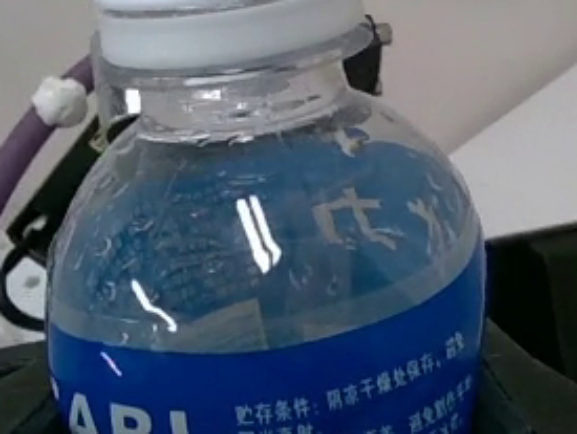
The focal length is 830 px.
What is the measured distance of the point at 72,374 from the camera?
92mm

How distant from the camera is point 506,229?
776 mm

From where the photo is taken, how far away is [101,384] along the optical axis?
89 millimetres

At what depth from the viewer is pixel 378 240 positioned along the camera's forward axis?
9.1 cm

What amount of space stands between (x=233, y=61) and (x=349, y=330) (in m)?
0.031

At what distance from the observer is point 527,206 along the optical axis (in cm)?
78.1

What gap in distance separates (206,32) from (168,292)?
2.8cm

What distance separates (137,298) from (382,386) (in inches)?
1.09

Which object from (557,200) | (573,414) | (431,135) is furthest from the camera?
(431,135)

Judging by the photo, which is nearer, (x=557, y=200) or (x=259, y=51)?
(x=259, y=51)

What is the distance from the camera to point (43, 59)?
2.591 ft

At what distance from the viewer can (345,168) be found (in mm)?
94

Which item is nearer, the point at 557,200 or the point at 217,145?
the point at 217,145

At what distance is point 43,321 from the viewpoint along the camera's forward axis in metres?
0.349

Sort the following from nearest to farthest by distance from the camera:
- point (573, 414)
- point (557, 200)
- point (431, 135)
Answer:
point (573, 414) < point (557, 200) < point (431, 135)

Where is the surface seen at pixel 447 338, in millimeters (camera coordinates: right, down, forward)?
(18, 14, 93)

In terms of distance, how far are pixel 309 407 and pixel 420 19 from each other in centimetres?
80.9

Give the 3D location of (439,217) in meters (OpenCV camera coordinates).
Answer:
(0.018, 0.000, 0.097)

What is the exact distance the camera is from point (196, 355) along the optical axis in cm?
8.5

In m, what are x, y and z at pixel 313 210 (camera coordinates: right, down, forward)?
(0.003, -0.001, 0.091)

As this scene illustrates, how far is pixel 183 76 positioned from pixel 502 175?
2.544 ft

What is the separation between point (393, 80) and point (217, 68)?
0.803 m

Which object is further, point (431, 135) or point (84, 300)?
point (431, 135)
